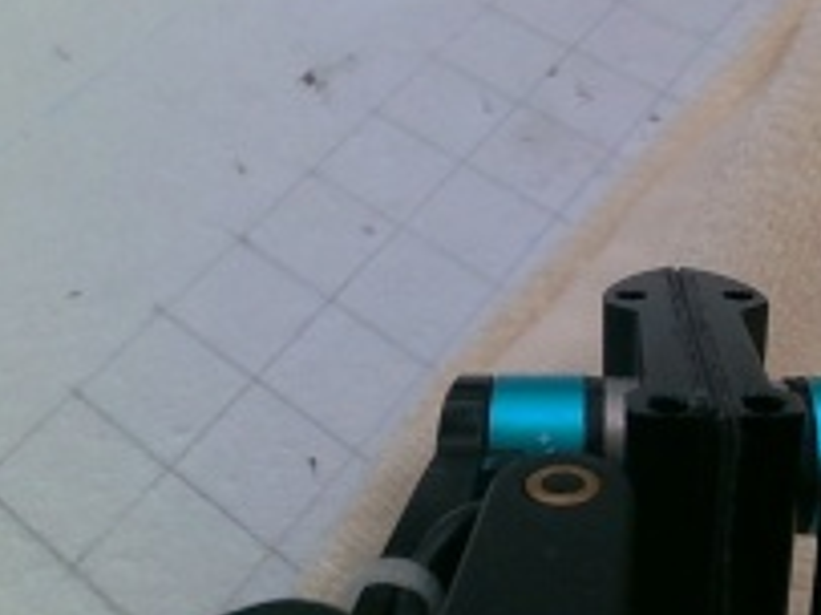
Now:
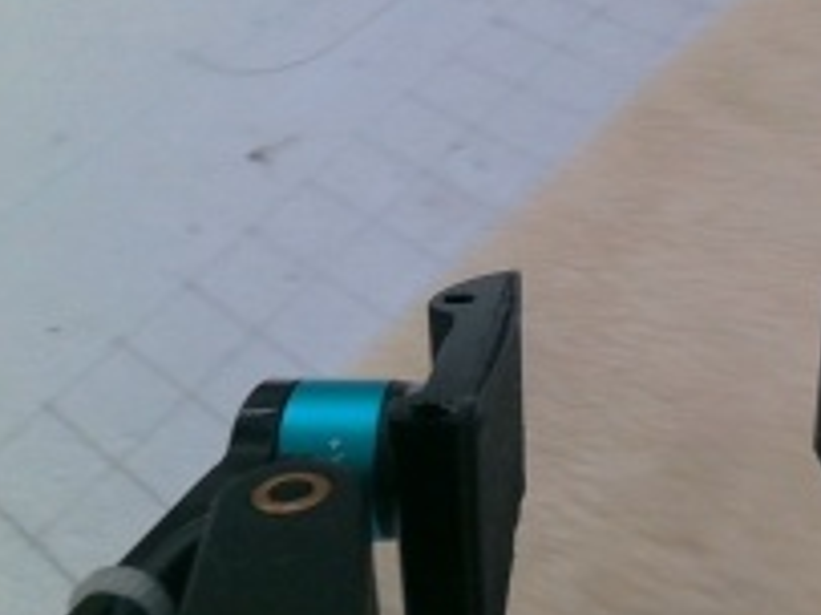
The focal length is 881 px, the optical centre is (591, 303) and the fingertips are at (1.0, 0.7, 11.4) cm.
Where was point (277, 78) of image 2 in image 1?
out of view
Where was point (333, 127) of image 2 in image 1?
[400, 45]
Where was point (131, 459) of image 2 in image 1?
[187, 460]
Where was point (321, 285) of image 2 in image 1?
[406, 240]
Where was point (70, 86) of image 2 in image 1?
out of view
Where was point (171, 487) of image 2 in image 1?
[242, 496]
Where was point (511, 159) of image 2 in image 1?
[623, 88]
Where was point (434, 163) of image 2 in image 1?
[529, 92]
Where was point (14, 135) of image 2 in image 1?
[6, 49]
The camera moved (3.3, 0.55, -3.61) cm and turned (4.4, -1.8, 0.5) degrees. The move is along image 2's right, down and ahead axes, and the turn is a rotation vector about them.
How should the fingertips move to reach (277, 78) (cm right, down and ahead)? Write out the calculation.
Same point in image 1: out of view, so can't triangulate
Estimated depth ≈ 24.8 cm
Right of the camera = (x - centre x) * depth / focal length = (277 - 591) * 24.8 / 881 = -8.8 cm
Down from the camera = (y - centre y) * depth / focal length = (78 - 303) * 24.8 / 881 = -6.3 cm
Offset = (right, down, depth) - fingertips = (-8.8, -6.3, 24.8) - (1.0, 0.7, 11.4) = (-9.8, -7.0, 13.4) cm
If I closed now, would that point be between the fingertips? no
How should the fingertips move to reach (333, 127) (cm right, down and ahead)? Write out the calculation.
Same point in image 1: (400, 45)
Lens distortion: small
With the camera's turn undone = (400, 45) rotated by (-4.4, 1.8, -0.5) degrees = (430, 120)
Disparity in x = 430 - 333 = 97 px
Pixels from centre = 430 - 591 = -161 px
Depth = (focal length * move right - pixels from centre * move ahead) / disparity = (881 * 3.3 - (-161) * (-3.61)) / 97 = (2907.3 - 581.21) / 97 = 2326.09 / 97 = 24.0 cm
Right of the camera = (x - centre x) * depth / focal length = (333 - 591) * 24.0 / 881 = -7.0 cm
Down from the camera = (y - centre y) * depth / focal length = (127 - 303) * 24.0 / 881 = -4.8 cm
Offset = (right, down, depth) - fingertips = (-7.0, -4.8, 24.0) - (1.0, 0.7, 11.4) = (-8.0, -5.5, 12.6) cm
If I closed now, would that point be between the fingertips? no
